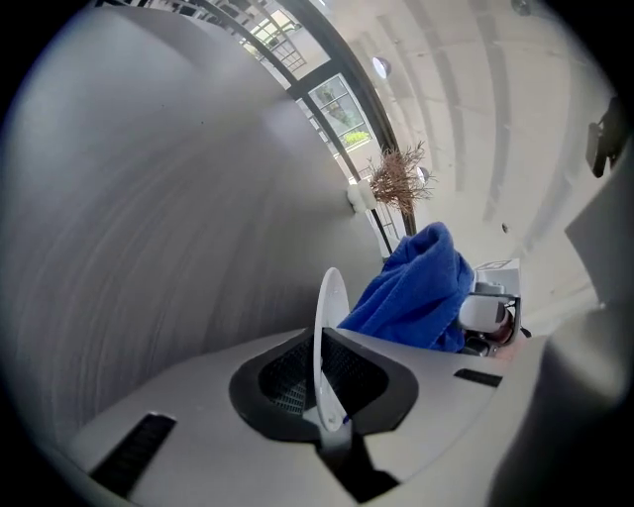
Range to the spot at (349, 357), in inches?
roughly 3 in
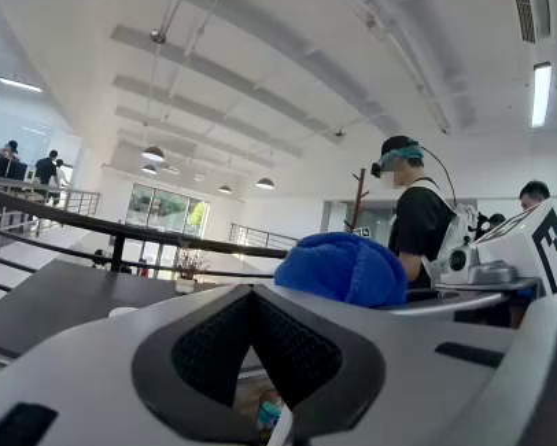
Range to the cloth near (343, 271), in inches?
roughly 5 in
